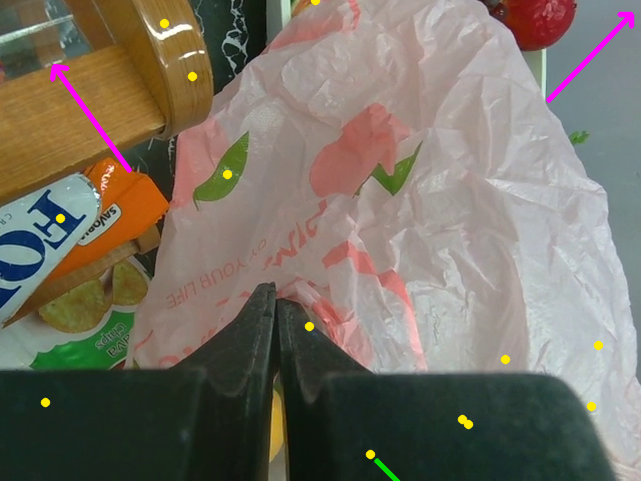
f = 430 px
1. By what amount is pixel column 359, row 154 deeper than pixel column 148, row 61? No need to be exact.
About 111 mm
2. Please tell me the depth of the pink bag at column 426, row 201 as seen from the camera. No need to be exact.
About 189 mm
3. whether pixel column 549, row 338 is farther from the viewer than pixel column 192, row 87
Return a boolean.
True
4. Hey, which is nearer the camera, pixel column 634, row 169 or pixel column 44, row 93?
Pixel column 44, row 93
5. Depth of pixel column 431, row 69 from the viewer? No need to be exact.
About 218 mm
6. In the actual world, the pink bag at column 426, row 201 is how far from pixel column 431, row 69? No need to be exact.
About 75 mm
